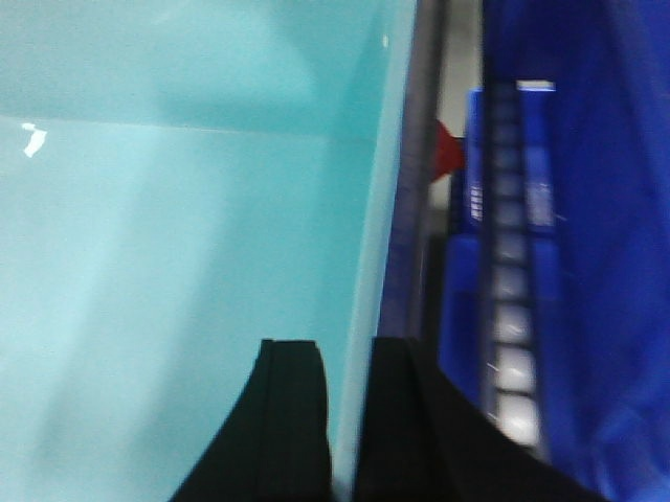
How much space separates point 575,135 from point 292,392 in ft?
1.380

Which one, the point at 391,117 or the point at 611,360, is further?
the point at 611,360

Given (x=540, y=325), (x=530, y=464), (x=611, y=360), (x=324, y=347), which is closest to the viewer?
(x=530, y=464)

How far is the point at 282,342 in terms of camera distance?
0.111 metres

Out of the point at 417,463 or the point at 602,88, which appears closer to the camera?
the point at 417,463

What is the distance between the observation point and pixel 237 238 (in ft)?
0.720

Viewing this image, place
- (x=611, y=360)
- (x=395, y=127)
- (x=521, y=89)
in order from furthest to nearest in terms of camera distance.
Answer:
(x=521, y=89) → (x=611, y=360) → (x=395, y=127)

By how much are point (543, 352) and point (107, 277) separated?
311mm

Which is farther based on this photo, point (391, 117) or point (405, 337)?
point (405, 337)

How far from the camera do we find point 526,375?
0.376m

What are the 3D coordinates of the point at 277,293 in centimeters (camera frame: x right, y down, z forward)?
(-2.4, 2.5, 21.9)

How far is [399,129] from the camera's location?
16.7 cm

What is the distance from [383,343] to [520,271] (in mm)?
351

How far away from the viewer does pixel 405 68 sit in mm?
178

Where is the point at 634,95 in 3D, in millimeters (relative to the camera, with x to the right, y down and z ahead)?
(175, -81, 304)

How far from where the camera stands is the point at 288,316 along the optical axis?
21.9cm

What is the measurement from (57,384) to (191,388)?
5.4 centimetres

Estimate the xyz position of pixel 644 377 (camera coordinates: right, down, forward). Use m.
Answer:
(0.159, 0.074, 0.268)

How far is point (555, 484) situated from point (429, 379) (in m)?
0.032

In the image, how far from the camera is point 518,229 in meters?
0.457

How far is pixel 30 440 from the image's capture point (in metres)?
0.198

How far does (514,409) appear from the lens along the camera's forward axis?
36.4 centimetres
